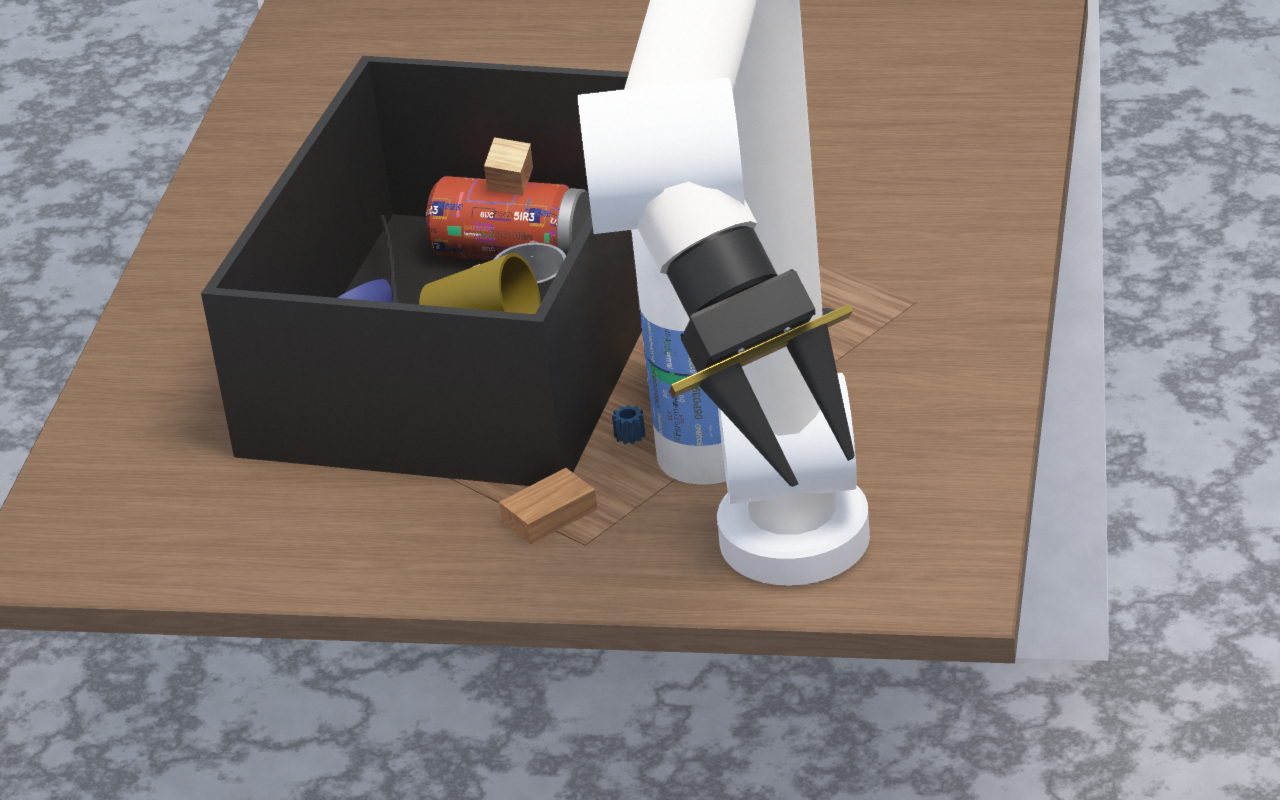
[request] Range to the point at (x=613, y=251)?
[a] 2.88 metres [b] 4.23 metres
[reply] a
[request] Range to the point at (x=681, y=102)?
[a] 0.96 metres [b] 1.45 metres [c] 3.28 metres [d] 2.18 metres
[reply] d
[request] Range to the gear at pixel (x=628, y=424)?
[a] 2.83 metres [b] 5.45 metres
[reply] a
[request] Range to the block at pixel (x=548, y=505)?
[a] 2.75 metres [b] 1.70 metres
[reply] a
[request] Range to the cube at pixel (x=508, y=166)?
[a] 3.02 metres [b] 0.66 metres [c] 6.44 metres [d] 1.42 metres
[reply] a
